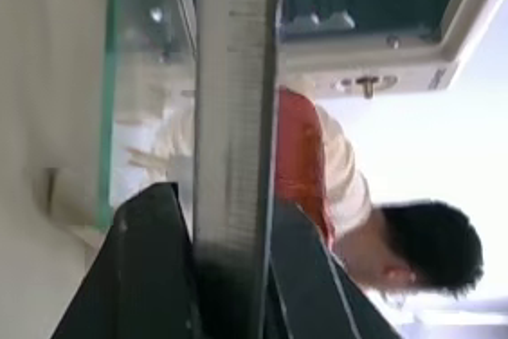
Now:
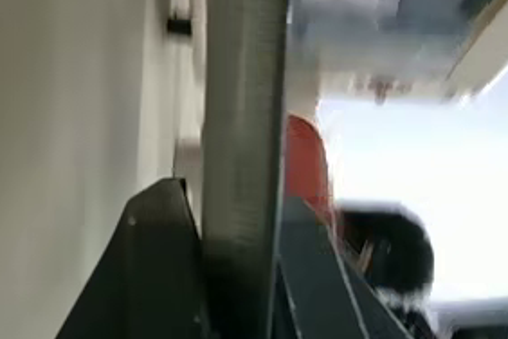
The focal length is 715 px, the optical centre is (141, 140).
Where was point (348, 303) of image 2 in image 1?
on the gripper
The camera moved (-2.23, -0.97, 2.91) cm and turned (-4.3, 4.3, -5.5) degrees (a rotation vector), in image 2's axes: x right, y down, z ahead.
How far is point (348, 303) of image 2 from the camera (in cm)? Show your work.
Match in image 1: it moves with the camera, so can't triangulate
Depth by eye ≈ 6.3 cm
